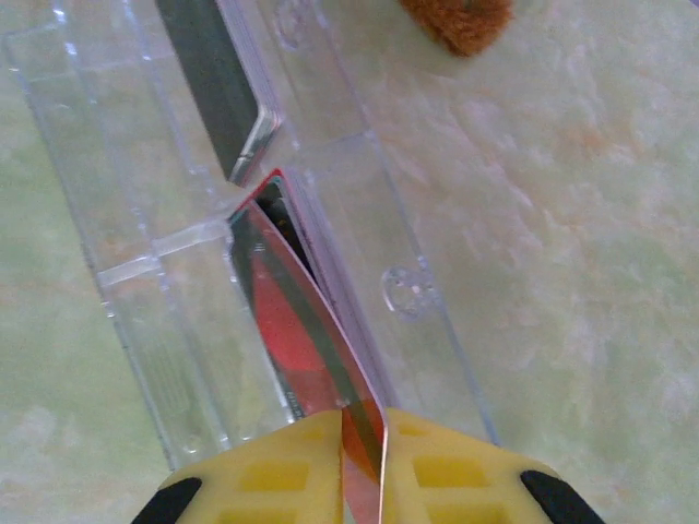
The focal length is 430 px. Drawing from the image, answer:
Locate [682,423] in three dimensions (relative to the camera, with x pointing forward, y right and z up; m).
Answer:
(0.261, 0.204, -0.099)

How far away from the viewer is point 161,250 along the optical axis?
195 mm

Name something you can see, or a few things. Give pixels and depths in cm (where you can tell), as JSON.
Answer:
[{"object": "clear plastic case", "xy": [132, 251]}, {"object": "red card", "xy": [296, 329], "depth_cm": 10.3}, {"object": "dark card", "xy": [213, 82], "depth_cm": 13.6}]

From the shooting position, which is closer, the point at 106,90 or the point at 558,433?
the point at 106,90

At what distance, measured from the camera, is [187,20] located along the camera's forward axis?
5.58 inches

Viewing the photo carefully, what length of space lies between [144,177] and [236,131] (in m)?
0.09

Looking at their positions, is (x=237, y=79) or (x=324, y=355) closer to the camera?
(x=324, y=355)

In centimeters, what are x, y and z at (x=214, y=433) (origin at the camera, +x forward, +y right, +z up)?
(19.1, -6.2, -7.7)

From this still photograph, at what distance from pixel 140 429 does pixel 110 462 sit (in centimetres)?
1.7

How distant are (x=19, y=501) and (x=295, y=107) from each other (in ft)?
0.69

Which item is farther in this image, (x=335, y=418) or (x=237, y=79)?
(x=237, y=79)

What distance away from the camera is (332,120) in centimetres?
22.7

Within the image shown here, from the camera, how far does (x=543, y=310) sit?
0.24 m

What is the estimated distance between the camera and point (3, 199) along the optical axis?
0.596ft

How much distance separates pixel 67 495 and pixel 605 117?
0.36 metres

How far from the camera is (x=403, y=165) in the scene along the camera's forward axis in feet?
0.77

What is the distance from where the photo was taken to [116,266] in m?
0.19

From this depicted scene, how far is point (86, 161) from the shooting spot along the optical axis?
0.631 feet
